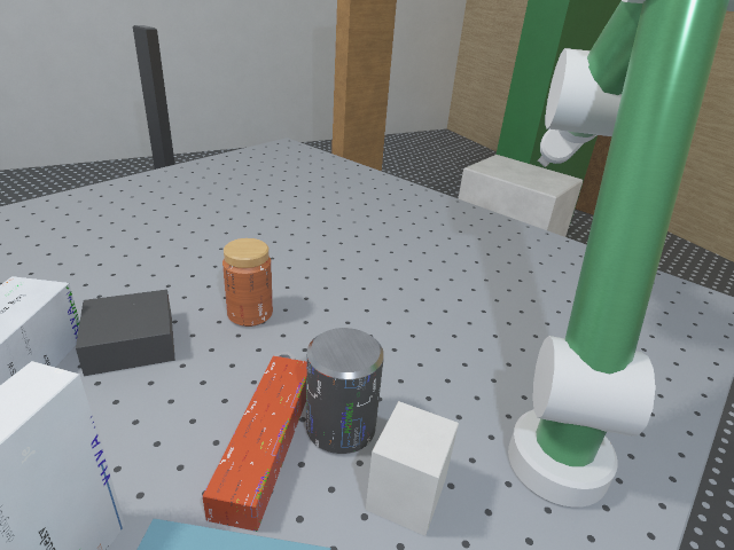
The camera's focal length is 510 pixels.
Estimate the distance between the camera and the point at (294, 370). Close to 0.563 m.
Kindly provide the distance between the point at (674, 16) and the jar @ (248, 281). ~0.499 m
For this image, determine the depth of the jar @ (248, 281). The depth is 0.637 m.
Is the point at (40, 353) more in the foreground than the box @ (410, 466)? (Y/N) N
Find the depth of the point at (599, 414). 0.431 m, roughly.
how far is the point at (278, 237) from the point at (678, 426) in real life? Somewhere around 0.650 m.
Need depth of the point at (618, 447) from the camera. I'd estimate 0.549 m.
